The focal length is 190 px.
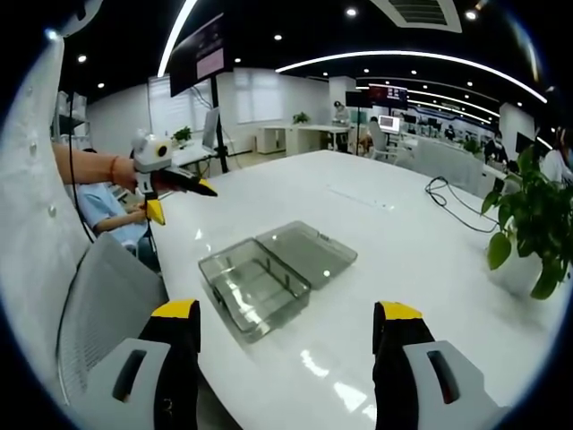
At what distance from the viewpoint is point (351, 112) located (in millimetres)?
3437

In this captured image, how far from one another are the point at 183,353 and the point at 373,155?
2.246 meters

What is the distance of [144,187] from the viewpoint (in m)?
0.254

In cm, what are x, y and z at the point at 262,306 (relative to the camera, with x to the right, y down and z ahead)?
(-3.7, 13.3, 26.7)

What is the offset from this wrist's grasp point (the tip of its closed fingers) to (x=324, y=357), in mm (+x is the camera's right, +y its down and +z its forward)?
(44, 114, 66)

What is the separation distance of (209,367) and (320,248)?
27.7 cm

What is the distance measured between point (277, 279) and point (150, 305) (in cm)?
22.9

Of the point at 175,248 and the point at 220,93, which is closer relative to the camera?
the point at 175,248

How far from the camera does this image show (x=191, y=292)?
288 millimetres

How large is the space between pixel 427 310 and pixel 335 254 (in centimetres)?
20.0

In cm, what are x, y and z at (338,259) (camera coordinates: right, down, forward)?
(9.1, 7.0, 32.0)

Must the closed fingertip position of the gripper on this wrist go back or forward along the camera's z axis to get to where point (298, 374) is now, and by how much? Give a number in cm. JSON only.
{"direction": "forward", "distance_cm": 4.8}

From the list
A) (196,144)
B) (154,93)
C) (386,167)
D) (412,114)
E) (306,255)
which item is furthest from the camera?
(412,114)

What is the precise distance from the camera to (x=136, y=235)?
0.771 metres

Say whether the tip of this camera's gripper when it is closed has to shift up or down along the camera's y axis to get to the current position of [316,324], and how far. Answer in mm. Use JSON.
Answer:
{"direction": "down", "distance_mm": 87}

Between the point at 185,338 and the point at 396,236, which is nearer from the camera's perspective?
the point at 185,338

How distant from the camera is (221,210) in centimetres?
55.6

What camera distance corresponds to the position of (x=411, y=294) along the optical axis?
0.839 feet

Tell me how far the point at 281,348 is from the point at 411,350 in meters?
0.185

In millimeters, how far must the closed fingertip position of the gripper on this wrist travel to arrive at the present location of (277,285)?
187

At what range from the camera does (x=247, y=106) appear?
460.9cm

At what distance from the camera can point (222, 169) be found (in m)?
1.089

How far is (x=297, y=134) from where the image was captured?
3.749 m

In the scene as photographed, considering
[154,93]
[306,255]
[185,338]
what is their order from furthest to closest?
1. [154,93]
2. [306,255]
3. [185,338]

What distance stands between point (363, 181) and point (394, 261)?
1.554 feet

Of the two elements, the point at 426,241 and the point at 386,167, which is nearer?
the point at 426,241

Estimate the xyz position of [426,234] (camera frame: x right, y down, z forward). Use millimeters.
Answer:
(361, 38, 393)
